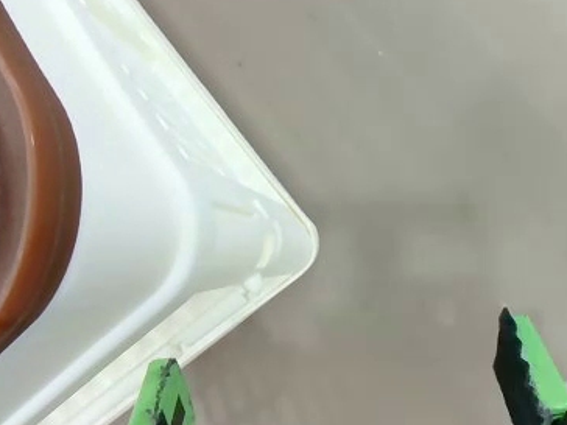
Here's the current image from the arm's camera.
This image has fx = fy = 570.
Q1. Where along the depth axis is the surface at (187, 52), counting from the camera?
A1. About 26.3 centimetres.

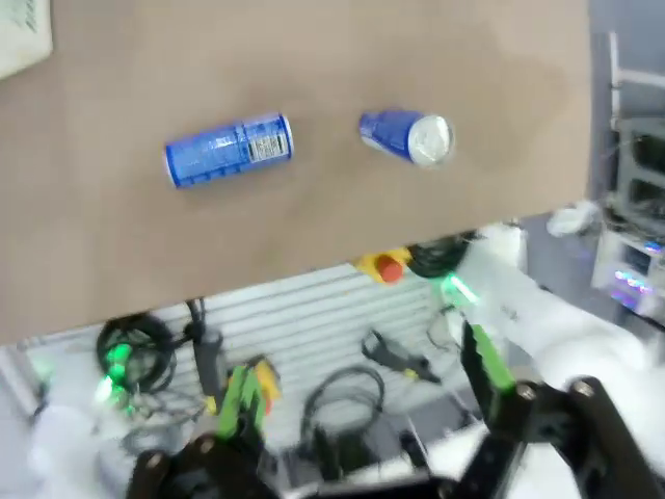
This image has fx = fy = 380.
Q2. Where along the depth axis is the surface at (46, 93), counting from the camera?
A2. About 30.4 centimetres.

